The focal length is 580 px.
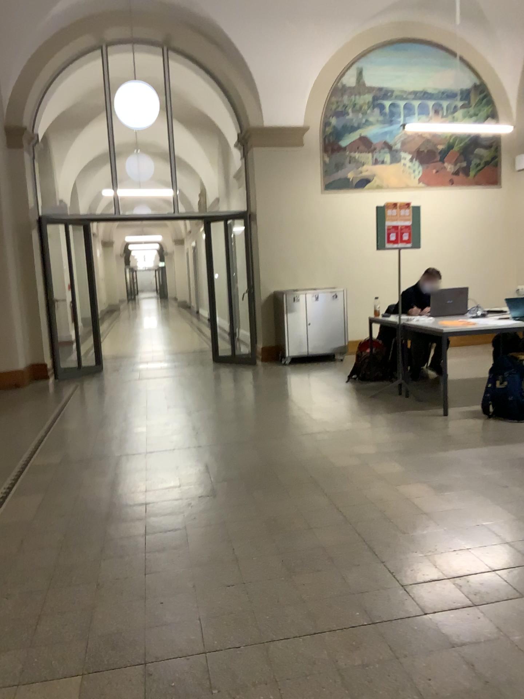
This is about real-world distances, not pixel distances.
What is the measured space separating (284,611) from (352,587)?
306mm

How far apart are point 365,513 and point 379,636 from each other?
1.00 meters

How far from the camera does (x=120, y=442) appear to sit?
4.45m

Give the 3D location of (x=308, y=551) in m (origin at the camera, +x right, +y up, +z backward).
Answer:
(0.21, -0.93, -2.59)

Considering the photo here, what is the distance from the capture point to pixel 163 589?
2.35 metres

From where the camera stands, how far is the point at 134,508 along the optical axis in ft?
10.5

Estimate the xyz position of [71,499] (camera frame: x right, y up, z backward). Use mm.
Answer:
(-1095, -910, -3359)

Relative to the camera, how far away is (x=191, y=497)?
10.9 ft

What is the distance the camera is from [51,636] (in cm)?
209

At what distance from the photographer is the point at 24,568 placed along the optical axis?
8.50ft

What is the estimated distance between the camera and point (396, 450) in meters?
3.94

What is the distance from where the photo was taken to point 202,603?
7.33ft

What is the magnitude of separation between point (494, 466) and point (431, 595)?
1542 millimetres

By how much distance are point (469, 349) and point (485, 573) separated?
2.72 m

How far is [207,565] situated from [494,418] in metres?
2.89

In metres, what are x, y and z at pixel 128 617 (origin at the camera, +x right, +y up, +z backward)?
(-0.49, -1.03, -2.17)

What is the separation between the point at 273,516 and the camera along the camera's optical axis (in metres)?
2.99
